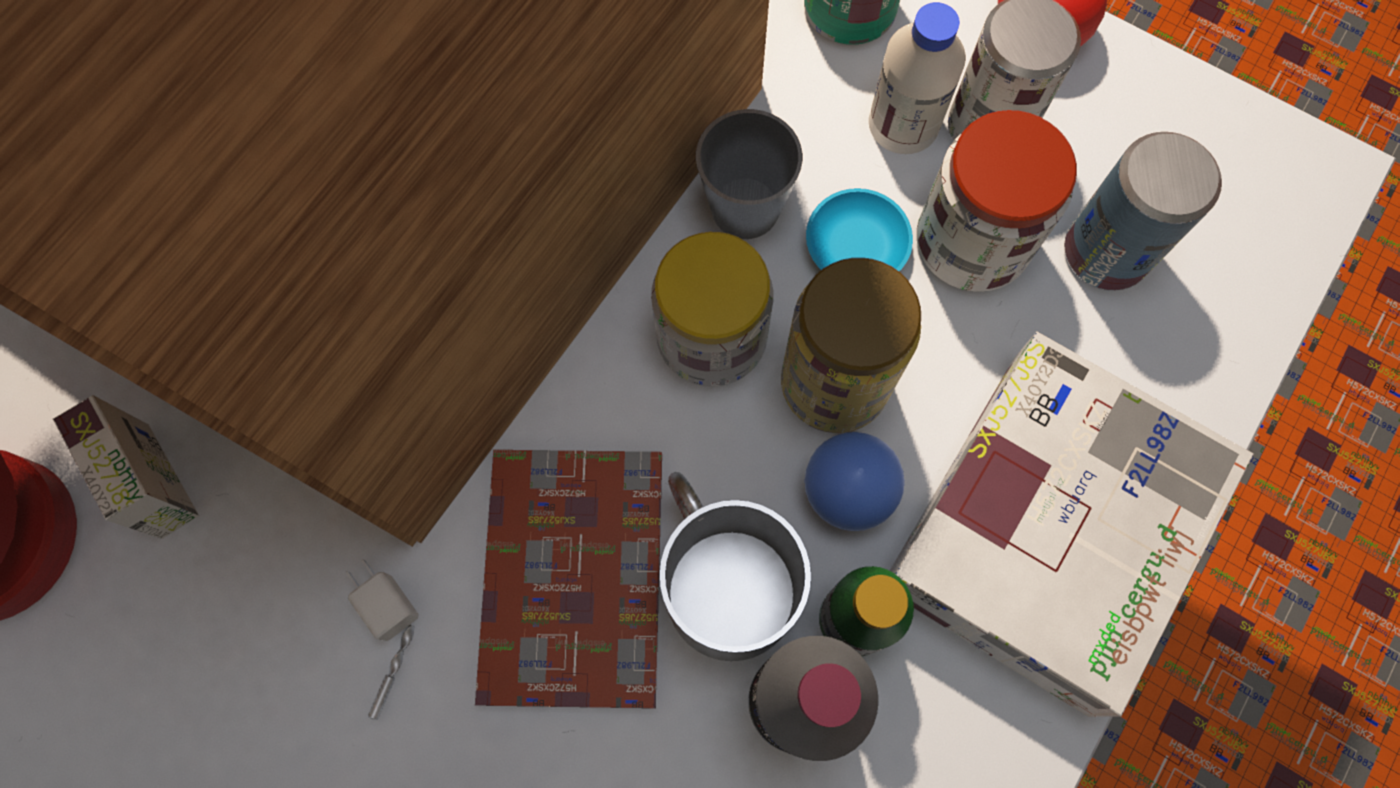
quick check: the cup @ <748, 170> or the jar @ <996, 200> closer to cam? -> jar
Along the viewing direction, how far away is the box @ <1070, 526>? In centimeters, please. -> 69.5
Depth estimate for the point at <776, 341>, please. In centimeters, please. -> 79.7
